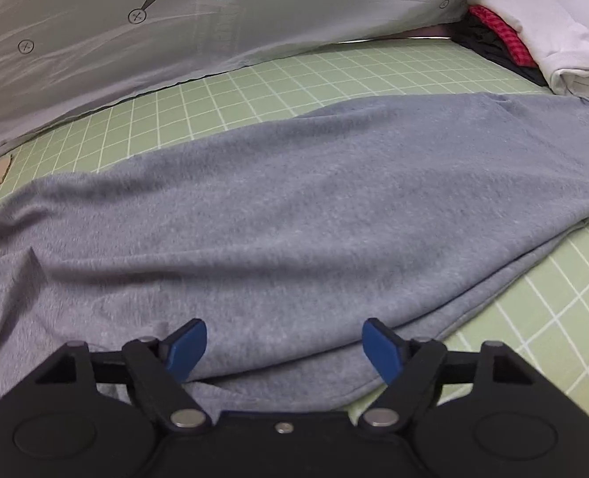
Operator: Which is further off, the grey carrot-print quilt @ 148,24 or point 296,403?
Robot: The grey carrot-print quilt @ 148,24
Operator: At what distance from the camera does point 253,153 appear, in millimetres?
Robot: 281 millimetres
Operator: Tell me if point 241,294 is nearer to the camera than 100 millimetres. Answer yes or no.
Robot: No
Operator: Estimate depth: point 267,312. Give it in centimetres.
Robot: 18.9 centimetres
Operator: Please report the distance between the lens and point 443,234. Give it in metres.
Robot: 0.217 metres
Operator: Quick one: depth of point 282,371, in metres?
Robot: 0.167 metres
